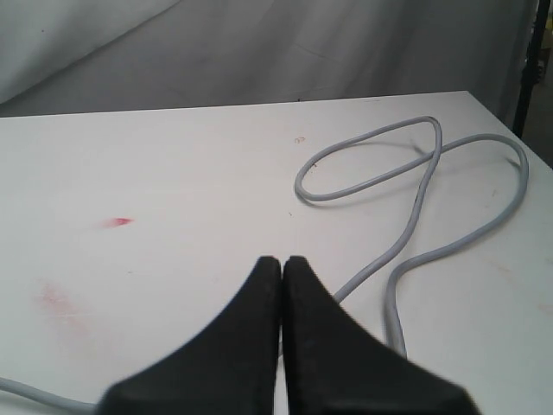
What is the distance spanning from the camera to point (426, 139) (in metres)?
0.550

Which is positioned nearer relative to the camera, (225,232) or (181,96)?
(225,232)

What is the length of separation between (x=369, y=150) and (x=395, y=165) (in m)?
0.044

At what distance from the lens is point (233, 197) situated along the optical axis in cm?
46.4

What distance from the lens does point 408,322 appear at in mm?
319

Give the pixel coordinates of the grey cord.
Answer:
[420,193]

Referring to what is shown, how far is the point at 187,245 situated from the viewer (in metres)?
0.403

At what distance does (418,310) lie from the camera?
1.076ft

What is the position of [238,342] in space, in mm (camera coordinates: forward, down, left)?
(72, 26, 6)

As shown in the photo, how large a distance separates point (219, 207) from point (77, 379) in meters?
0.208

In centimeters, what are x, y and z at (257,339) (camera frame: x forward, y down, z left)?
(7.3, 2.6, 0.3)

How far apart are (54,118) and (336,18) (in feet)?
1.878

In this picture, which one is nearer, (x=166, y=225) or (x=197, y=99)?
(x=166, y=225)

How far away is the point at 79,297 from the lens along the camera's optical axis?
35.5 cm

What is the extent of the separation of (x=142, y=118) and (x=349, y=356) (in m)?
0.637

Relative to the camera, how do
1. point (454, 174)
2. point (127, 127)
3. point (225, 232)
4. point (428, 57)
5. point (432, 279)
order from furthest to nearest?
point (428, 57) > point (127, 127) > point (454, 174) > point (225, 232) > point (432, 279)

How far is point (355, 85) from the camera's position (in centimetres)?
95.7

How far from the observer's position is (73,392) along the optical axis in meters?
0.286
